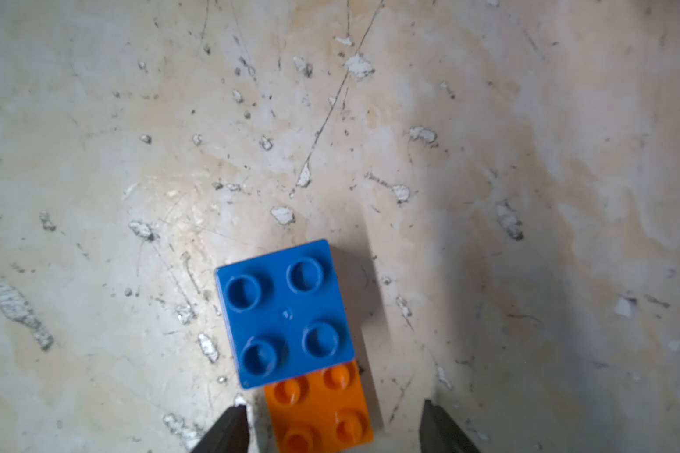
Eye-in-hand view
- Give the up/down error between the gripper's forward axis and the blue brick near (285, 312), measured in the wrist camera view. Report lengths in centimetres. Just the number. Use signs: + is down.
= -3.5
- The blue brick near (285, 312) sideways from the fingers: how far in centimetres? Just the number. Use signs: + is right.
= -1.1
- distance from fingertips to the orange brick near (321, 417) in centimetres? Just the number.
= 0.4
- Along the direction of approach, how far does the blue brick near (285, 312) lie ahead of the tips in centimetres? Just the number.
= 0.8
